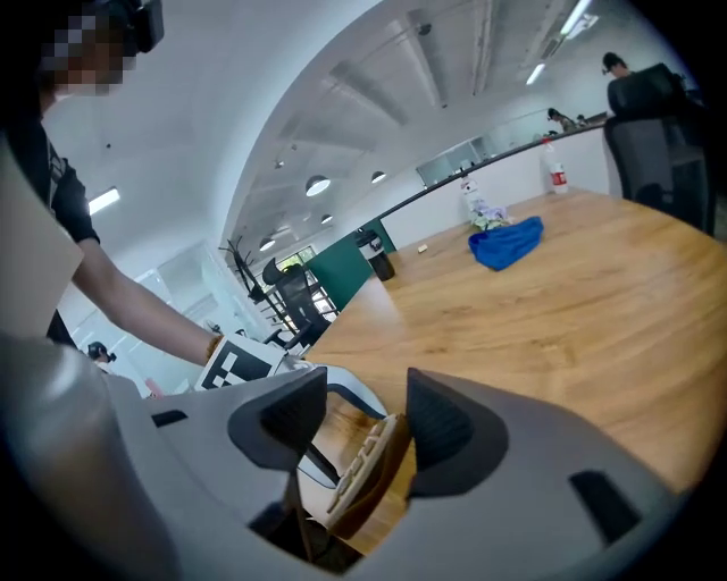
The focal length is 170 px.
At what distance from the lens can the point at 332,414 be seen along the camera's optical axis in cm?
23.8

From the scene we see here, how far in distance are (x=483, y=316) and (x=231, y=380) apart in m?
0.349

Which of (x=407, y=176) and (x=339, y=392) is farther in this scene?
(x=407, y=176)

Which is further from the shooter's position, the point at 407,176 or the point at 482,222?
the point at 407,176

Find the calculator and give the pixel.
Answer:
(366,471)

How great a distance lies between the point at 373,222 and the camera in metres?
0.965

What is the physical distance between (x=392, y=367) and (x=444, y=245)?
536mm

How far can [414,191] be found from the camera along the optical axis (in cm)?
521.0

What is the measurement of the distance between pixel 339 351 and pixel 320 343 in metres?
0.108

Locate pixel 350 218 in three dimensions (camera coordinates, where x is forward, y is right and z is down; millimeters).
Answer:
(6191, -625, -2557)

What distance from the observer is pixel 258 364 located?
0.469 ft

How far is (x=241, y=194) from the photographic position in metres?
1.608

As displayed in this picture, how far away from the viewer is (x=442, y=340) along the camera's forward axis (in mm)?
262

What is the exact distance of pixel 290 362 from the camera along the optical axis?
6.71 inches

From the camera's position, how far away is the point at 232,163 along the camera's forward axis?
1.311 m

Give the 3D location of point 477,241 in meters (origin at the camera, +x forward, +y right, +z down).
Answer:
(0.435, 0.318, -0.129)

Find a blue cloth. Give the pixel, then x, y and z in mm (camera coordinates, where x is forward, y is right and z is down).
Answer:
(508, 244), at (349, 352, -103)

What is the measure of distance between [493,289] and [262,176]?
13.277 feet

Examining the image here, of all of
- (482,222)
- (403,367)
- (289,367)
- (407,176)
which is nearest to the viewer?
(289,367)
